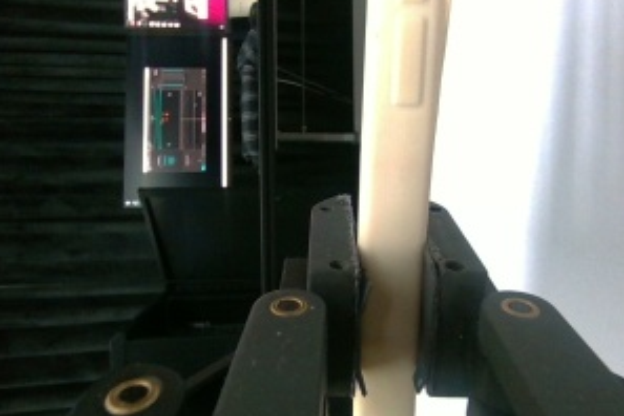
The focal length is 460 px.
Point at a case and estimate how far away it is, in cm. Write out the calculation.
Pixel: (398, 215)
Opposite edges: (360, 203), (427, 207)
Size in pixels = sqrt((427 - 360)^2 + (207 - 203)^2) = 67 px
Real size: about 1.2 cm
Distance from the camera = focal length * real size / size in pixels = 460 * 1.2 / 67 = 8.2 cm
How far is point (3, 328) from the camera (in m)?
2.091
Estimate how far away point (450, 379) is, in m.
0.082
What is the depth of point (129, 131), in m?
1.749
